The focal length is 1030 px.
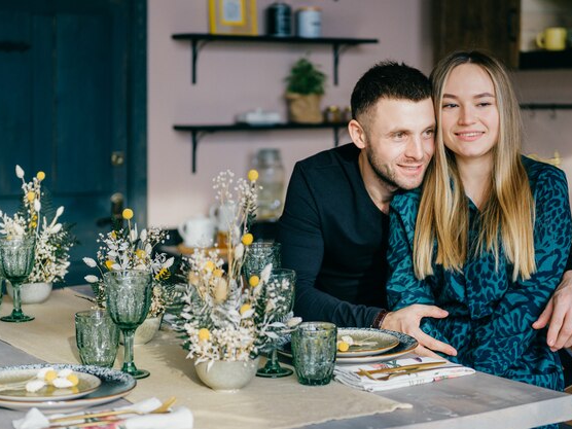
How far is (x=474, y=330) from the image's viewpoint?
249cm

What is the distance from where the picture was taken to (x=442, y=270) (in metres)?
2.50

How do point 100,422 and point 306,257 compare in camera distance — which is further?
point 306,257

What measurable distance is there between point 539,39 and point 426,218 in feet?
7.25

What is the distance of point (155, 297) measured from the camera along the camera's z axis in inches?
89.0

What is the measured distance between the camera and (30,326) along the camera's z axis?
241cm

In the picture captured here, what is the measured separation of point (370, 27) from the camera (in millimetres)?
5110

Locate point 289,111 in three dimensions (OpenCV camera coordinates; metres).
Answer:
(0.02, -0.48, 4.85)

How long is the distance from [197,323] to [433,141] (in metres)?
1.00

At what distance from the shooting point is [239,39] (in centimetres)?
459

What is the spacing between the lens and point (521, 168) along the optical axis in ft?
8.28

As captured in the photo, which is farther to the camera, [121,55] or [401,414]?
[121,55]

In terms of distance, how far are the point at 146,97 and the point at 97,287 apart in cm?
233

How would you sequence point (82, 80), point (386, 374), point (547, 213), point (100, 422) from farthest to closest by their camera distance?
point (82, 80)
point (547, 213)
point (386, 374)
point (100, 422)

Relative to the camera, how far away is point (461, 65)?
2565mm

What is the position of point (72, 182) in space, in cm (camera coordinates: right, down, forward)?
(-90, -13, 437)

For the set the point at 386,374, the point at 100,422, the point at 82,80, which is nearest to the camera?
the point at 100,422

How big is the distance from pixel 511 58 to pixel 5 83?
7.16ft

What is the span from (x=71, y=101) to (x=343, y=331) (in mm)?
2510

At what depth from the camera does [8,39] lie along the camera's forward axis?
419 centimetres

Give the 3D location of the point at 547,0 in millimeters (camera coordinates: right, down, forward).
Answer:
(1149, -939, 4541)

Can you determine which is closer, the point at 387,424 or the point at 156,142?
the point at 387,424

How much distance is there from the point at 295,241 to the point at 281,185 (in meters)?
2.02
